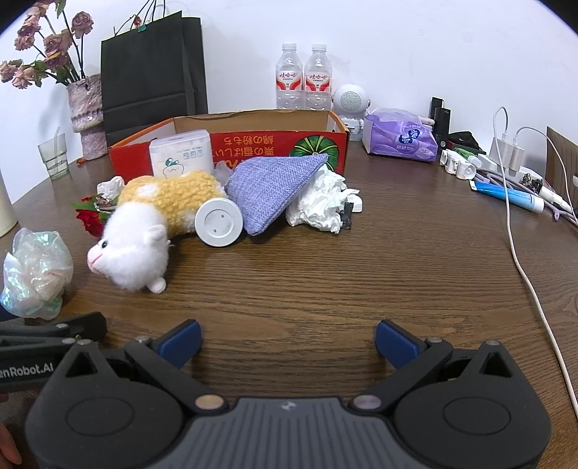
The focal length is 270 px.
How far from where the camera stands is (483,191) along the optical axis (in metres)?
0.352

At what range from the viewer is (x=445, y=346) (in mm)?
79

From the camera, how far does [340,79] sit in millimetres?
526

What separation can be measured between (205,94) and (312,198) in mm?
530

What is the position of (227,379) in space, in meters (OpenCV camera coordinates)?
(-0.034, 0.065, 0.133)

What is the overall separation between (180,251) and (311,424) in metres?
0.205

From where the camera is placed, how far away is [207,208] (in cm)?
20.8

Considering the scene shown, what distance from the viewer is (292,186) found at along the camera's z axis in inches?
8.51

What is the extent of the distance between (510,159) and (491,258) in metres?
0.405

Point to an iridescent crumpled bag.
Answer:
(34, 274)

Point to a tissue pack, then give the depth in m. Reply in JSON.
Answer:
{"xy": [401, 135], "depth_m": 0.421}

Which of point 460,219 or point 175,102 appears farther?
point 175,102

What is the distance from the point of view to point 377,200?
302 millimetres

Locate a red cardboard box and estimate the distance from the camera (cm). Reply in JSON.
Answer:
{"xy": [275, 144], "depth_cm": 29.6}

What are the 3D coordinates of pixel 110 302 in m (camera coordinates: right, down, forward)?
(-0.138, 0.033, 0.172)

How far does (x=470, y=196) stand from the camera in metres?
0.338

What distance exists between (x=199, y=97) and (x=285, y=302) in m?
0.583

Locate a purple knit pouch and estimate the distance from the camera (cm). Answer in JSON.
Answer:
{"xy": [271, 188], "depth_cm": 21.9}

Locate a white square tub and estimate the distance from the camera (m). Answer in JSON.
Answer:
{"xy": [181, 152], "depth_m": 0.235}

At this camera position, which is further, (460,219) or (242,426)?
(460,219)

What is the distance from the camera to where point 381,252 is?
0.731 feet

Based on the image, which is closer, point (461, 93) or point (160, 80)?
point (160, 80)

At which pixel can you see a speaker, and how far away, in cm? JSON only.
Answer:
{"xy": [349, 101], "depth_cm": 50.1}
